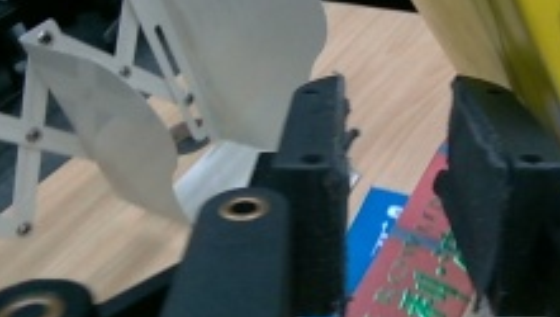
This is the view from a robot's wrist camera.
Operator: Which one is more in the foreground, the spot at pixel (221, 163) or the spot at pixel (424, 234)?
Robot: Of the spot at pixel (221, 163) and the spot at pixel (424, 234), the lower depth value goes to the spot at pixel (424, 234).
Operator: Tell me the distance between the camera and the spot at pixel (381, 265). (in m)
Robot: The distance between the camera and the spot at pixel (381, 265) comes out to 0.28 m.
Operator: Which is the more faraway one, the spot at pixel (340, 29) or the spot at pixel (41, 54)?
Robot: Measured from the camera, the farther of the spot at pixel (340, 29) and the spot at pixel (41, 54) is the spot at pixel (340, 29).
